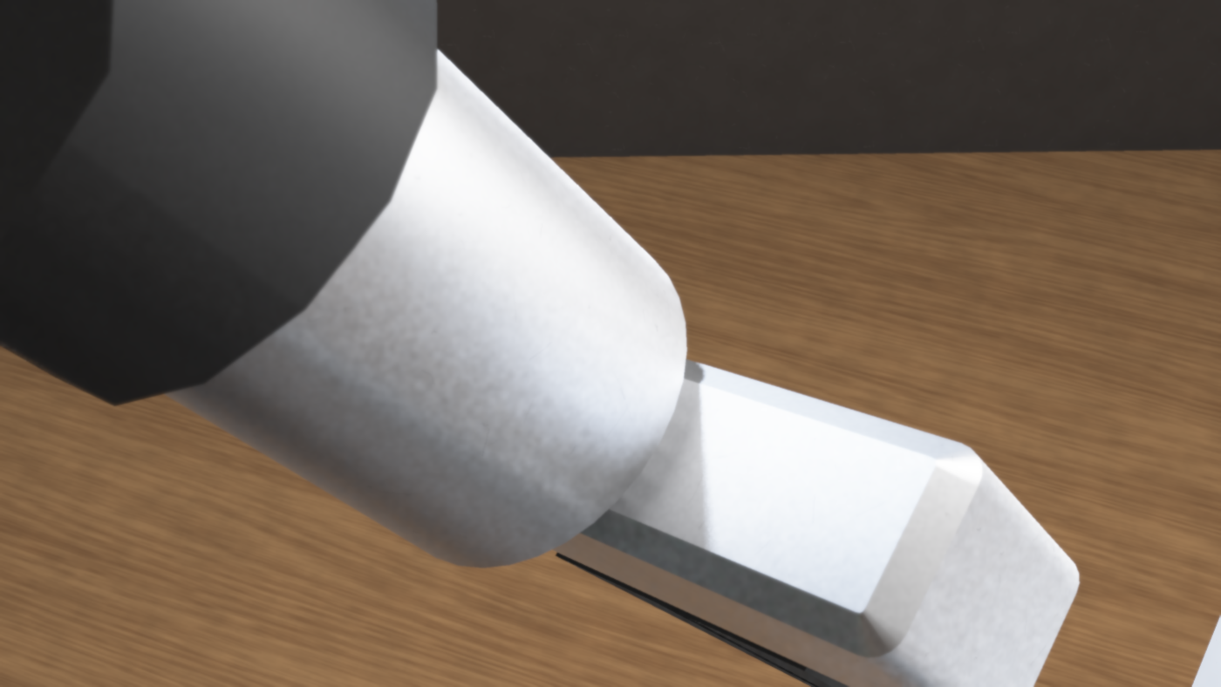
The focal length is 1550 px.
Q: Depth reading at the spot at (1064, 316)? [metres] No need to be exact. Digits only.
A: 2.5
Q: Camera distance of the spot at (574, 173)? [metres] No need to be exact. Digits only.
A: 2.8
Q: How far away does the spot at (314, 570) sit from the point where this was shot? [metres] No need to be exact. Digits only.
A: 2.0
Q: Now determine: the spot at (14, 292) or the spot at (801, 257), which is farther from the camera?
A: spot at (801, 257)
